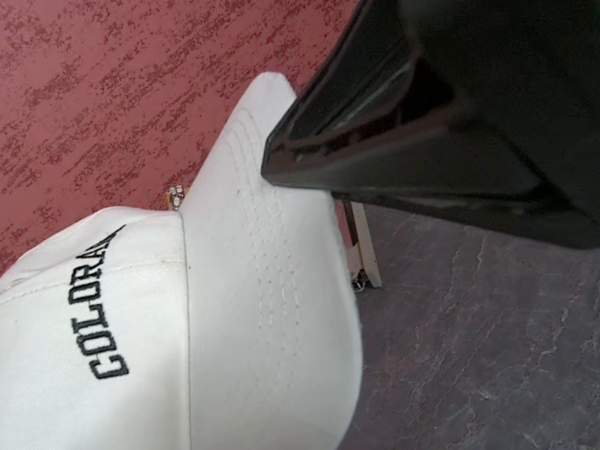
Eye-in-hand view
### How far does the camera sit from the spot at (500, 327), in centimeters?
42.9 centimeters

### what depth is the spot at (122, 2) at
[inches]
19.0 inches

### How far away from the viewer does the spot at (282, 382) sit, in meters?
0.116 meters

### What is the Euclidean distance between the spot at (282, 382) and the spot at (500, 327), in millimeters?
362 millimeters

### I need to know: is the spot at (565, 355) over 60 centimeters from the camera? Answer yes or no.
no

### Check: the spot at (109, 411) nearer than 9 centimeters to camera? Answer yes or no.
no

